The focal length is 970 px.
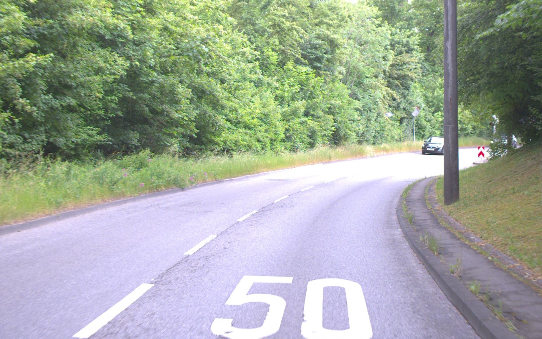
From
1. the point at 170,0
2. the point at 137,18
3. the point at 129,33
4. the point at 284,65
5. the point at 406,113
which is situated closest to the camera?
the point at 129,33

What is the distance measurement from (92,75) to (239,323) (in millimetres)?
15833

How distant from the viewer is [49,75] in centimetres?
2121

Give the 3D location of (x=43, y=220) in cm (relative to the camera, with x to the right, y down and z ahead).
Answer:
(-411, 98, 1761)

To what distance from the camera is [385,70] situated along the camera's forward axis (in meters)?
71.1

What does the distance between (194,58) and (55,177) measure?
9.24 meters

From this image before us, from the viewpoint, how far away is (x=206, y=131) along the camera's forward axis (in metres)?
41.9

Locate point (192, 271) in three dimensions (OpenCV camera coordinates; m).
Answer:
(-1.00, 1.35, 12.49)

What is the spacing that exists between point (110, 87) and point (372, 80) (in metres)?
53.2

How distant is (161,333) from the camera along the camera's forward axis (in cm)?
825

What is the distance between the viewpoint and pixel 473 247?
14.4m

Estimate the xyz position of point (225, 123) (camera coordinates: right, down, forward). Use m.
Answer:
(-1.79, -1.71, 39.39)

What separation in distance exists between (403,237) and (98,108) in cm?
1239

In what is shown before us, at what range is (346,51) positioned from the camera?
6005cm

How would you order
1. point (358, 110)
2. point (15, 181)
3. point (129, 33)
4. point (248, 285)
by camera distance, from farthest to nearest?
1. point (358, 110)
2. point (129, 33)
3. point (15, 181)
4. point (248, 285)

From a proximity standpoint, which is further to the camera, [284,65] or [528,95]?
[284,65]

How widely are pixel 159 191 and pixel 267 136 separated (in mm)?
18694

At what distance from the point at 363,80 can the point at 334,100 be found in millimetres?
13470

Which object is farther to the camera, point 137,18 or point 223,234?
point 137,18

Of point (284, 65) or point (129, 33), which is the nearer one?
point (129, 33)

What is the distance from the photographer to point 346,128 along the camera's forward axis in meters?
62.2

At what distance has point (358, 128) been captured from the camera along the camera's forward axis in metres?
61.3

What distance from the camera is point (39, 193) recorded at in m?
19.9
